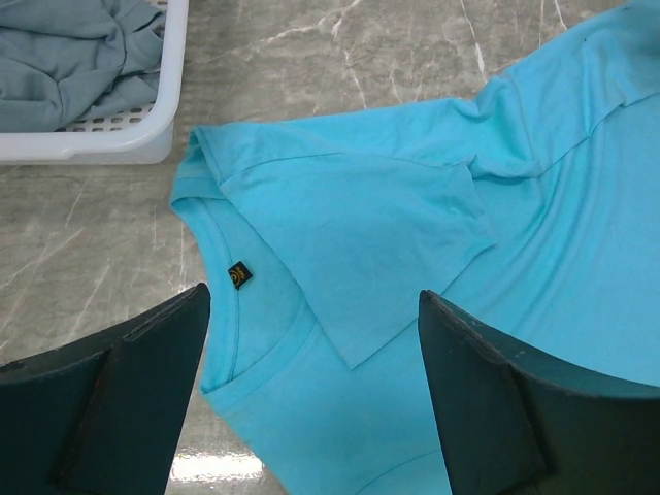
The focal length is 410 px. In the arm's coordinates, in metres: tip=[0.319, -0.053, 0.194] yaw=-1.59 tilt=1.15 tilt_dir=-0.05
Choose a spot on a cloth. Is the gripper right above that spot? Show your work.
Cloth: pixel (76, 57)
Spot straight below the gripper: (306, 332)
Error right in the picture ≈ -0.198 m
Error up in the picture ≈ 0.217 m
Picture right, in the arm's axes = (cos(yaw), sin(yaw)) = (cos(-1.59), sin(-1.59)) = (-0.019, -1.000)
Picture up, in the arm's axes = (-sin(yaw), cos(yaw)) = (1.000, -0.019)
Move = error right × picture right + error up × picture up = -0.198 × (-0.019, -1.000) + 0.217 × (1.000, -0.019) = (0.221, 0.194) m
New position = tip + move = (0.319, -0.053) + (0.221, 0.194) = (0.540, 0.141) m
Length of the move = √(0.221² + 0.194²) = 0.294 m
Lined up (within 0.02 m)? 0.294 ≥ 0.02, so no
